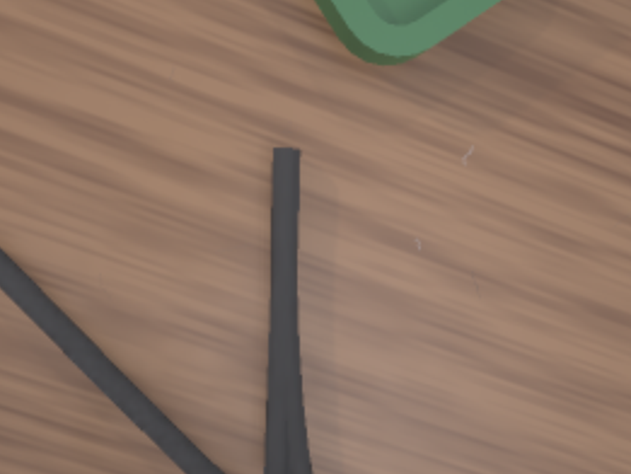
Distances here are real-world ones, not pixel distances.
How much distance lies between the spot at pixel (559, 199) and the spot at pixel (419, 409), point to point?
Answer: 6.4 centimeters
How much distance lies between the spot at pixel (15, 400) and the spot at pixel (240, 25), point to point?
Answer: 10.4 centimeters
From the camera, how far is the spot at pixel (15, 400)?
Answer: 16.1 centimeters
What depth does the camera see the spot at pixel (419, 409) at?
Answer: 17.8 centimeters
Find the distance between the spot at pixel (559, 199) and the camera.
Answer: 18.2 centimeters
